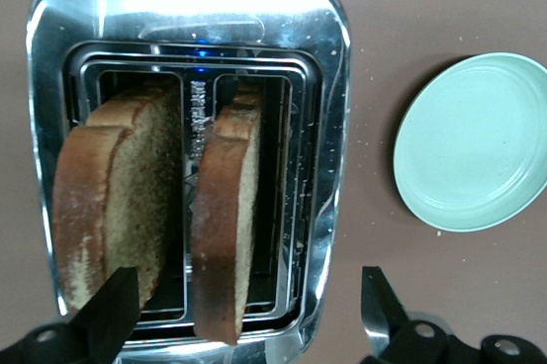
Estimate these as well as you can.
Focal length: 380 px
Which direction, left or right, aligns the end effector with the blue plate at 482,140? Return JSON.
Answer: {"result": "right"}
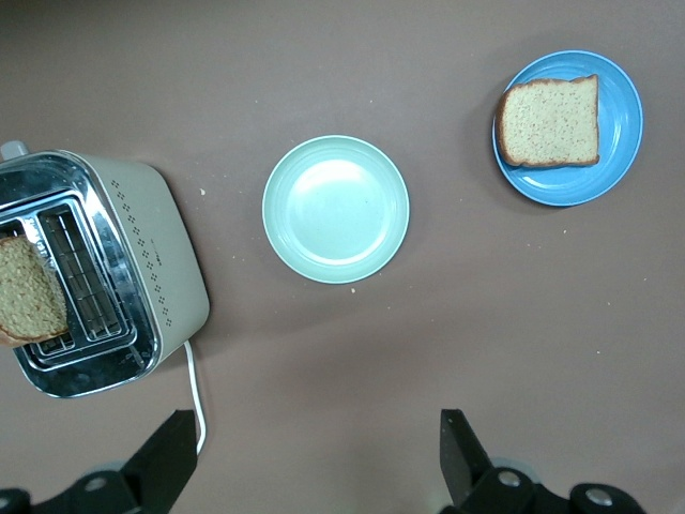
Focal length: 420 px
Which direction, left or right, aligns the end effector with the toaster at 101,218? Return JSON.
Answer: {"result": "left"}
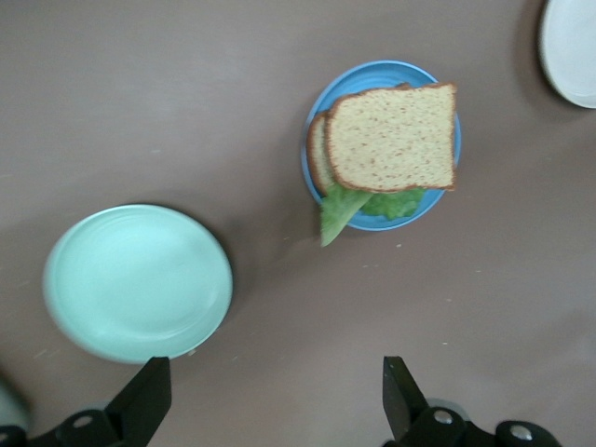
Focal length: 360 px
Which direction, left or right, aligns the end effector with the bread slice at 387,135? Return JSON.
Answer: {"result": "right"}
